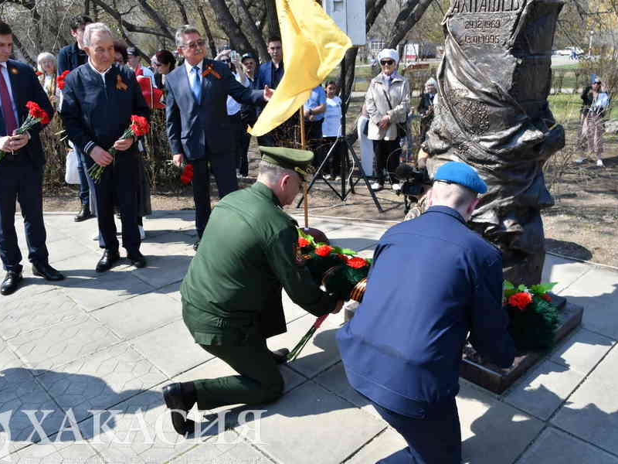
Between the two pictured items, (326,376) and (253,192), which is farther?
(326,376)

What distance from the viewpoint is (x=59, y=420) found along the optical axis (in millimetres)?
2923

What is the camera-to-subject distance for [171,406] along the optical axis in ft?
9.05

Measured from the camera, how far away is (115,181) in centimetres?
494

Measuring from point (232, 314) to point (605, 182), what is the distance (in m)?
8.44

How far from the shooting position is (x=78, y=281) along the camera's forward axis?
15.8ft

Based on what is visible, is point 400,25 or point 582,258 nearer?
point 582,258

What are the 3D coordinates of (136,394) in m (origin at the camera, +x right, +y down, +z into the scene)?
(-1.07, 1.00, 3.15)

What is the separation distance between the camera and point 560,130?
3681mm

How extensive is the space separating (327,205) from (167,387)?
486cm

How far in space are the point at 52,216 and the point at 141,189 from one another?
1903 mm

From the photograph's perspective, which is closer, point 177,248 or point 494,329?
point 494,329

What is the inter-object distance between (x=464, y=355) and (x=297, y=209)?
13.5 ft

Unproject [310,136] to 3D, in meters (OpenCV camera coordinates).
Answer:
(0.03, -1.63, 8.70)

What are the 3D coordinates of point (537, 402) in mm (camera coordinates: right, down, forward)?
(1345, 1004, 3008)

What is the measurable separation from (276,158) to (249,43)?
11.0 meters

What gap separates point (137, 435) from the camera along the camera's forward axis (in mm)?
2807

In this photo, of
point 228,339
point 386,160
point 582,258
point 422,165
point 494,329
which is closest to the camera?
point 494,329

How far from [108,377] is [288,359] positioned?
1.18 meters

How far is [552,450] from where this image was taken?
2.64 meters

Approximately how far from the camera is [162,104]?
7.34 metres

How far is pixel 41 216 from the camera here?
4.82m

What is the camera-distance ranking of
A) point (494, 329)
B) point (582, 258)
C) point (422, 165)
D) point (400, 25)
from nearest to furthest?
point (494, 329)
point (422, 165)
point (582, 258)
point (400, 25)
